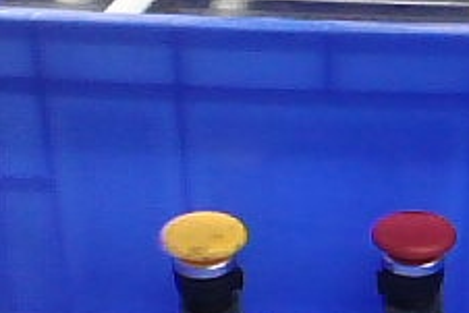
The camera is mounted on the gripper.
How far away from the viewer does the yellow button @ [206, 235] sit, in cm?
42.8 cm
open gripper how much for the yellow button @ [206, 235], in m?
0.036 m
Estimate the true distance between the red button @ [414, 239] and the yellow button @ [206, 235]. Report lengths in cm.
8.8 cm
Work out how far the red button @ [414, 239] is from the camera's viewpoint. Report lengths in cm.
43.2 cm
